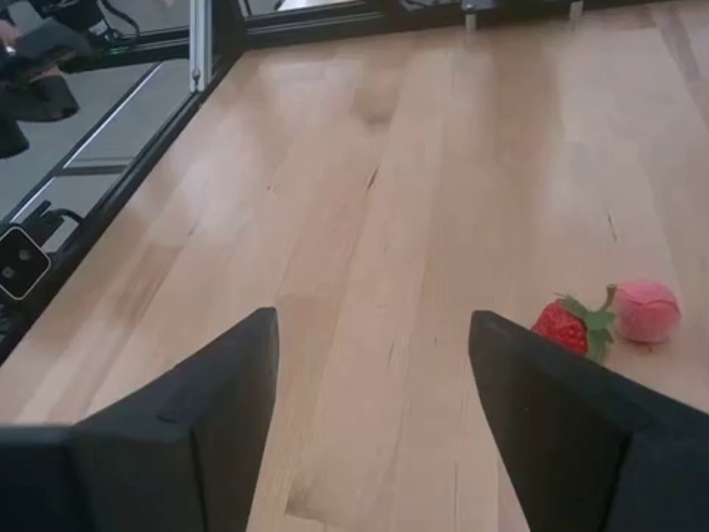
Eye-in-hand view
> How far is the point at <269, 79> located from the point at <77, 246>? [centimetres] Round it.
About 31 centimetres.
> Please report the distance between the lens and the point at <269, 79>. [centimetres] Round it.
58 centimetres from the camera.
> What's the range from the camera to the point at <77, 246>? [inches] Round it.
The camera is 16 inches from the point at <77, 246>.
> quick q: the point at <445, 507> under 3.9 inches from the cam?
No.
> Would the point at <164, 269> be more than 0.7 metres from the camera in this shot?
No.
